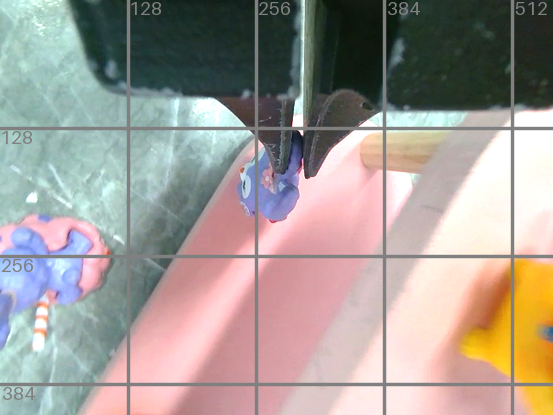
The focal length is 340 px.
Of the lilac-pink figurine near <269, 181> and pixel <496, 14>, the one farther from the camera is the lilac-pink figurine near <269, 181>.
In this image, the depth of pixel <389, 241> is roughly 9 centimetres.
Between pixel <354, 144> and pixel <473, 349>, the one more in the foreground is pixel <473, 349>.
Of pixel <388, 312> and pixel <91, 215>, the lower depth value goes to pixel <388, 312>.
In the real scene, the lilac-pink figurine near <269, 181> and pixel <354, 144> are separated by 13 centimetres, point to point.
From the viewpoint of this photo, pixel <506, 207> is 9 centimetres away.
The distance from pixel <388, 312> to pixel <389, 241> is 2 centimetres.
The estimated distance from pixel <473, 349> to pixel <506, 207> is 4 centimetres.
